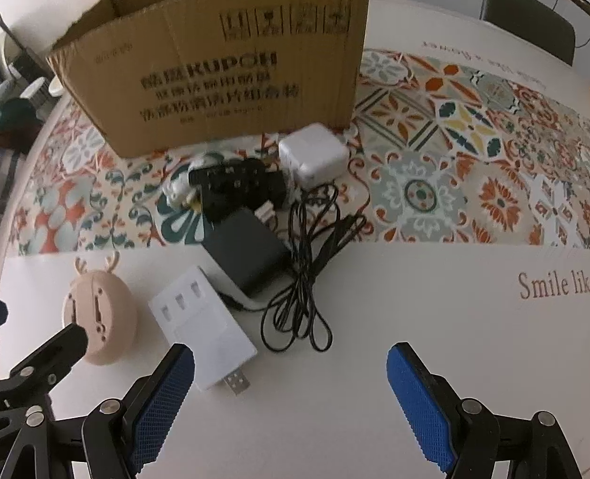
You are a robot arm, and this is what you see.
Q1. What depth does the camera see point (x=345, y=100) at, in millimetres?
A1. 222mm

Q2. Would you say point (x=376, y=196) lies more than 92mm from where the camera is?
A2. yes

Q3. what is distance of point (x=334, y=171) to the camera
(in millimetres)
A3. 222mm

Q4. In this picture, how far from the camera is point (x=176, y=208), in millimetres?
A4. 223mm

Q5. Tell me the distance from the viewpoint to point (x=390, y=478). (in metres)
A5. 0.144m

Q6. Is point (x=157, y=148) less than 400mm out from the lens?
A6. yes

